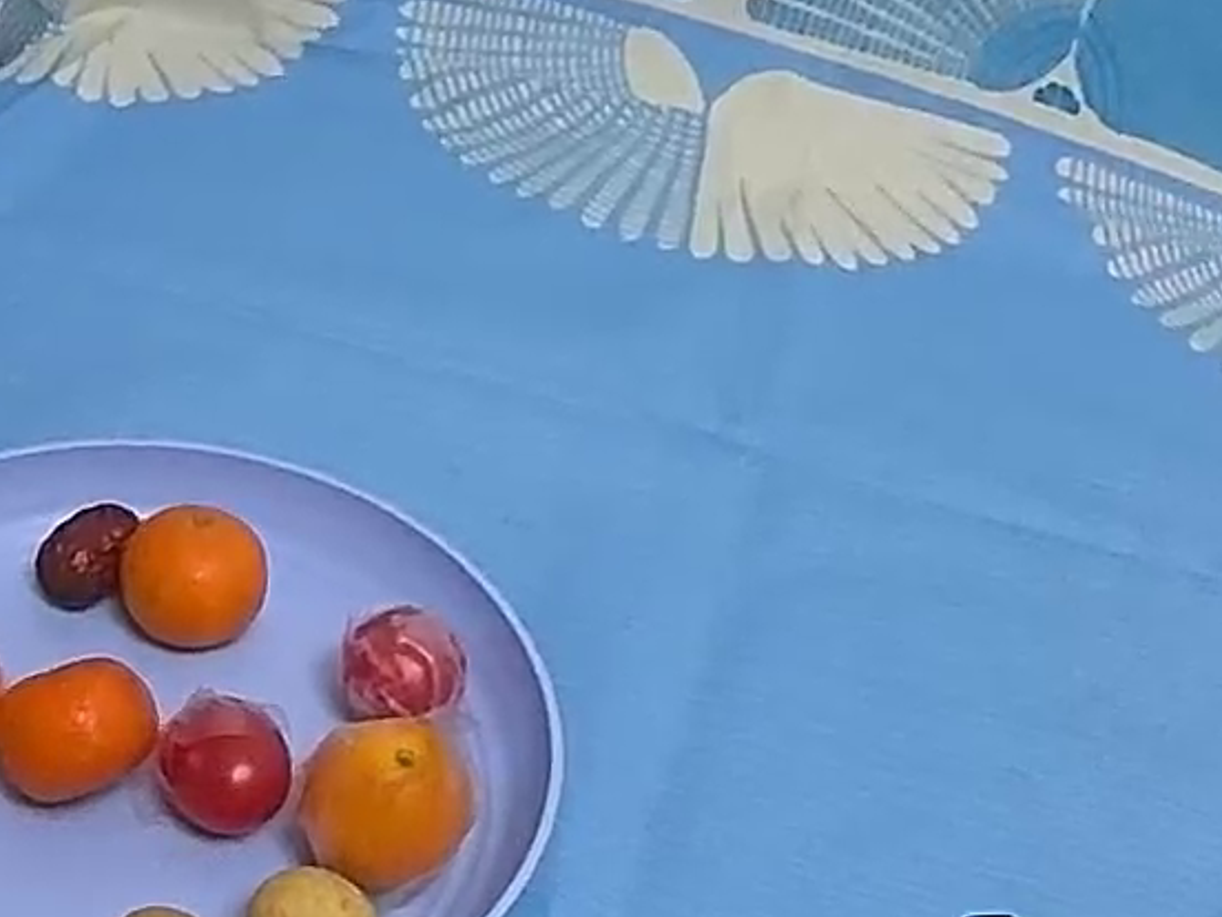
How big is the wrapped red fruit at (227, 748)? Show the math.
Actual size ≈ 3.2 cm
Edges: (208, 837), (238, 698)
Size in pixels = √((238 - 208)² + (837 - 698)²) = 142 px
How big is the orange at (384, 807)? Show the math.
Actual size ≈ 3.9 cm
Edges: (297, 807), (474, 807)
Size in pixels = 474 - 297 = 177 px
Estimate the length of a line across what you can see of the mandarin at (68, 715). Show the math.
Actual size ≈ 3.0 cm
Edges: (52, 670), (96, 795)
Size in pixels = √((96 - 52)² + (795 - 670)²) = 133 px
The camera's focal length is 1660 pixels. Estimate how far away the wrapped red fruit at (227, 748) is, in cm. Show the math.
Distance = focal length · actual size / size in pixels = 1660 · 3.2 / 142 = 37.4 cm
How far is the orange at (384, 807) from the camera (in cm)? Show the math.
Distance = focal length · actual size / size in pixels = 1660 · 3.9 / 177 = 36.6 cm
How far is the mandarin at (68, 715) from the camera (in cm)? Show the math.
Distance = focal length · actual size / size in pixels = 1660 · 3.0 / 133 = 37.4 cm
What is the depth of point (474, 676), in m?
0.414
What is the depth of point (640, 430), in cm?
53.1
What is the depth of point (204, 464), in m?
0.457
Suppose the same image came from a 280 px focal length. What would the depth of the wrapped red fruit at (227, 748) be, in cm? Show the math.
Distance = focal length · actual size / size in pixels = 280 · 3.2 / 142 = 6.3 cm
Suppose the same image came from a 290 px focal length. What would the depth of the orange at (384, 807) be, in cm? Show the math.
Distance = focal length · actual size / size in pixels = 290 · 3.9 / 177 = 6.4 cm
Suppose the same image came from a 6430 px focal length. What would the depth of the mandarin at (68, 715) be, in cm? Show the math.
Distance = focal length · actual size / size in pixels = 6430 · 3.0 / 133 = 145.0 cm
